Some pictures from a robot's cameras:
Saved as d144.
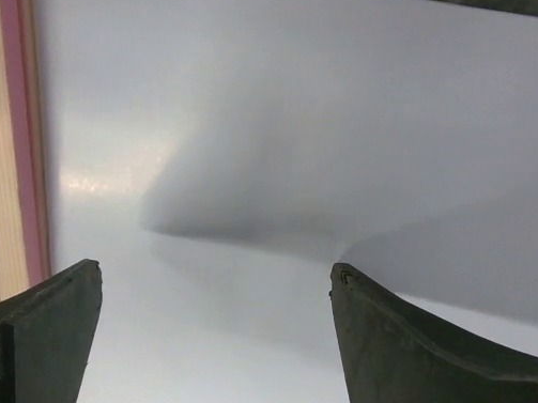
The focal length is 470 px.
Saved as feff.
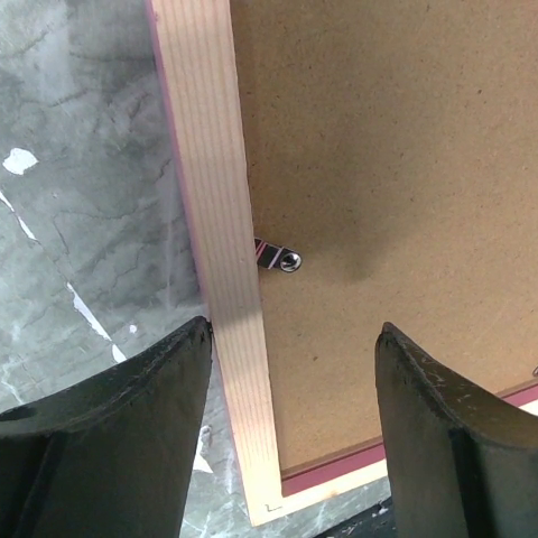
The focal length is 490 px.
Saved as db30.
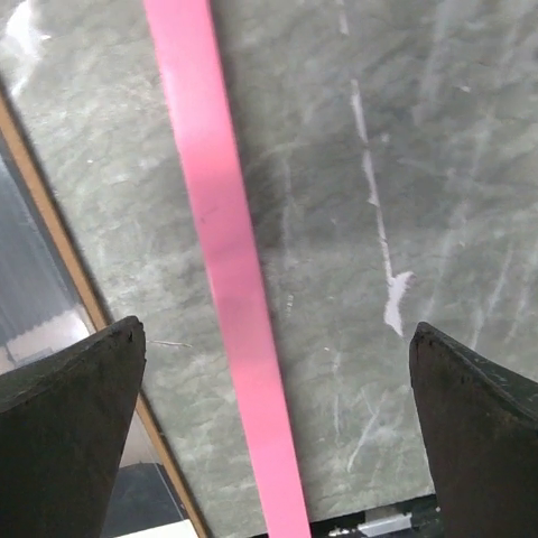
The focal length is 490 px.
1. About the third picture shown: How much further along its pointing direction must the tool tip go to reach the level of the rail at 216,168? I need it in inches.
2.7 in.
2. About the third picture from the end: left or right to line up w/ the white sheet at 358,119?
Right.
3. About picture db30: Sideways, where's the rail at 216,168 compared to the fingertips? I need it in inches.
1.0 in left.
